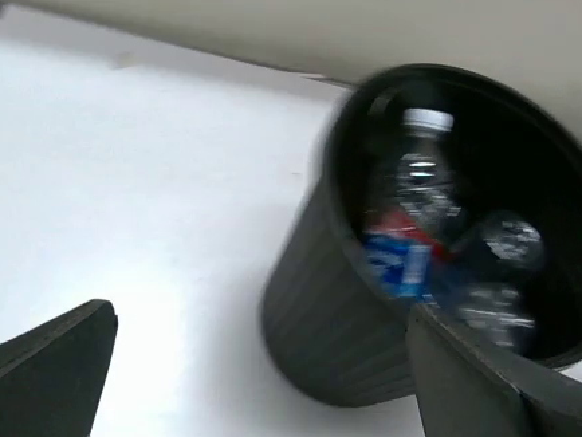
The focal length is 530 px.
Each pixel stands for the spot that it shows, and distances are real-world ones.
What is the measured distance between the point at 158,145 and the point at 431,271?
353 mm

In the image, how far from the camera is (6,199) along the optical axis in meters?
0.536

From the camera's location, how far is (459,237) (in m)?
0.460

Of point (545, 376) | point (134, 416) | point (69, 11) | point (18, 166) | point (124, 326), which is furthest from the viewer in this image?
point (69, 11)

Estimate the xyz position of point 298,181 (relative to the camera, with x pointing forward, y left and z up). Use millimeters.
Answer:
(658, -9, 45)

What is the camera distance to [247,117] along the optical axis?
685 millimetres

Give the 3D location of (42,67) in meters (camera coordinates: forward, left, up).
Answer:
(0.627, 0.296, 0.179)

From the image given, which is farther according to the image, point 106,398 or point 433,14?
point 433,14

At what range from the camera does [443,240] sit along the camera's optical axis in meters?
0.460

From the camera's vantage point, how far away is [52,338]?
0.110m

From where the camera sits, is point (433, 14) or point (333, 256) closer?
point (333, 256)

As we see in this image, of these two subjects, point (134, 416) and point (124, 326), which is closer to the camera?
point (134, 416)

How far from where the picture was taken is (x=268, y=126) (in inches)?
27.07

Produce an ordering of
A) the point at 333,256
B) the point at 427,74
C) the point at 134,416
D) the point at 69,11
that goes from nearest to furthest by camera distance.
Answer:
1. the point at 333,256
2. the point at 427,74
3. the point at 134,416
4. the point at 69,11

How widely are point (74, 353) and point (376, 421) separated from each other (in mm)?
473

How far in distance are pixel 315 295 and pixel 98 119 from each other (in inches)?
14.90

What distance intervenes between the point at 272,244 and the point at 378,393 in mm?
220

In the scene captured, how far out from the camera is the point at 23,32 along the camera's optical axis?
64.5cm

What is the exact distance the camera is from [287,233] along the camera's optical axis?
2.021 feet

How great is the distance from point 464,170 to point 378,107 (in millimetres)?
113

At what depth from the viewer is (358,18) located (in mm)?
691

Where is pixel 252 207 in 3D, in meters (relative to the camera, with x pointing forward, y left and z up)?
(0.620, 0.045, 0.013)

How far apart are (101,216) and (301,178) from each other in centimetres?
24.3
